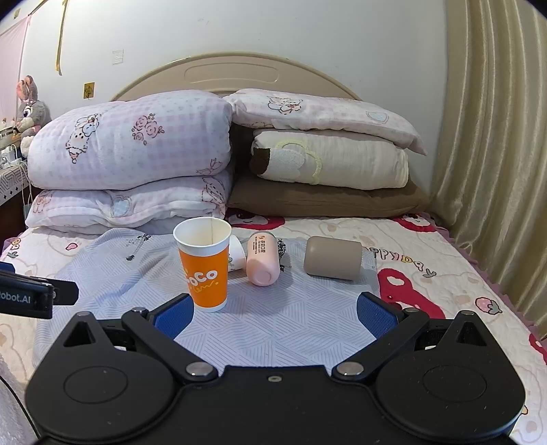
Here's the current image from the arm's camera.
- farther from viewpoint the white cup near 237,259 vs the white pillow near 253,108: the white pillow
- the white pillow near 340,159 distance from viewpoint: 67 centimetres
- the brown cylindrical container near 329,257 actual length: 10 centimetres
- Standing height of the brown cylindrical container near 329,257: 8 centimetres
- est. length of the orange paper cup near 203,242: 15 centimetres
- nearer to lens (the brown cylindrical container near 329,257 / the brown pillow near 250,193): the brown cylindrical container
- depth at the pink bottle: 43 centimetres
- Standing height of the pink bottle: 6 centimetres
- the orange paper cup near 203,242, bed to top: 13 centimetres
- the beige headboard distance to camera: 90 centimetres
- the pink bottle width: 6 centimetres
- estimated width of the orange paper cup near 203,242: 7 centimetres
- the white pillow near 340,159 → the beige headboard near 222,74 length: 65 centimetres
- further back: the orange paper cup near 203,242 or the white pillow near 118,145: the white pillow
